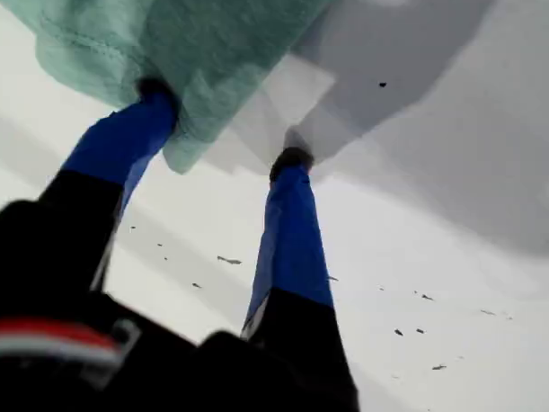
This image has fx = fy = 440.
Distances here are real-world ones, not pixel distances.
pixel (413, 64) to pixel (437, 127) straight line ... 1.9 centimetres
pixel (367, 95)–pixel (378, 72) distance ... 0.8 centimetres
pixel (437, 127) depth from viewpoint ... 12.2 centimetres
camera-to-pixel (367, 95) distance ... 12.4 centimetres
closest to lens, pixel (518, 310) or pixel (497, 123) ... pixel (497, 123)
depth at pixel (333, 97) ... 12.8 centimetres
